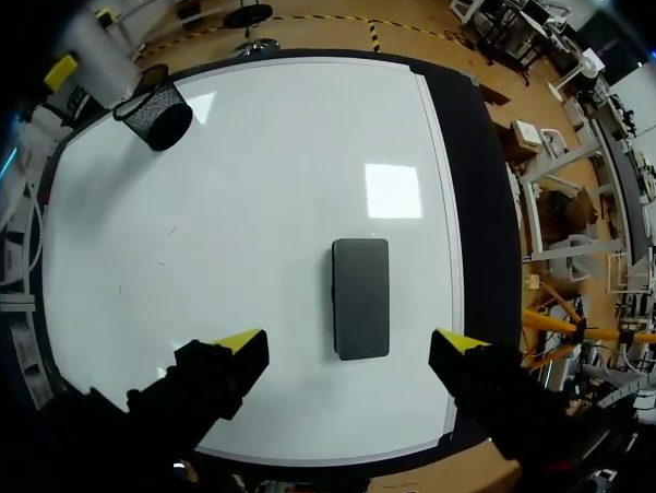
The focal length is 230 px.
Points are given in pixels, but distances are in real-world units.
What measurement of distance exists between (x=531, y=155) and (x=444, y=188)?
140.9cm

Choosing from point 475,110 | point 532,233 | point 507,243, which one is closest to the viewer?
point 507,243

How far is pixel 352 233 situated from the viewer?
0.24 m

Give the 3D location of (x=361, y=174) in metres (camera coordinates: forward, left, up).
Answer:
(0.247, -0.037, 0.081)

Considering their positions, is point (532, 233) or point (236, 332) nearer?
point (236, 332)

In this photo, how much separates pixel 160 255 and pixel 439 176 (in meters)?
0.35

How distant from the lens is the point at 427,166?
0.25m

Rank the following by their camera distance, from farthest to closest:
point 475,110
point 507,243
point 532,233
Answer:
1. point 532,233
2. point 475,110
3. point 507,243

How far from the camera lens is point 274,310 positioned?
225 millimetres

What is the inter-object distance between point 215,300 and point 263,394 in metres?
0.12

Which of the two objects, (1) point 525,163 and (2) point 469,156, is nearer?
(2) point 469,156

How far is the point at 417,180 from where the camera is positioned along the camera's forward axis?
249 mm

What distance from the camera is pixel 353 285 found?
18.8 centimetres

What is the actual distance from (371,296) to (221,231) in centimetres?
17.1

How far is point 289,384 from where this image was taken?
8.50 inches

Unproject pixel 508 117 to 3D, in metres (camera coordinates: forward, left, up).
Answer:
(0.875, -1.035, 0.772)

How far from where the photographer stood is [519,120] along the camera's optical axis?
2.772 feet

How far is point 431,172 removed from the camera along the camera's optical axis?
0.826 feet

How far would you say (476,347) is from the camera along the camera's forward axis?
0.07m

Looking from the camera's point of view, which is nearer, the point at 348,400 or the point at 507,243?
the point at 348,400

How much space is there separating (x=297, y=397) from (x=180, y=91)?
1.558 feet

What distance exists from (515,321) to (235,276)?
1.229 feet

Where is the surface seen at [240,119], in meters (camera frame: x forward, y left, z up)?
(0.251, 0.116, 0.163)
